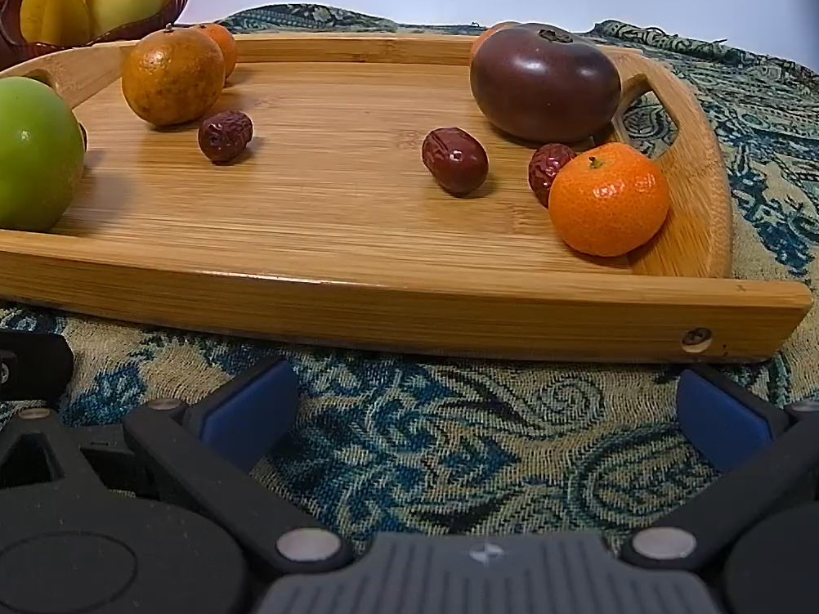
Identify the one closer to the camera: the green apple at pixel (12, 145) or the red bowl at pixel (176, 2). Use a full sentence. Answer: Comparing the green apple at pixel (12, 145) with the red bowl at pixel (176, 2), the nearer to the camera is the green apple.
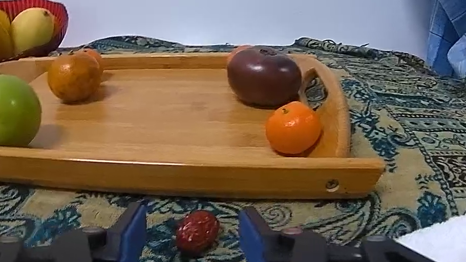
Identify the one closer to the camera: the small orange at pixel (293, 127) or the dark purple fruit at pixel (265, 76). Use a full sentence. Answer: Comparing the small orange at pixel (293, 127) with the dark purple fruit at pixel (265, 76), the nearer to the camera is the small orange.
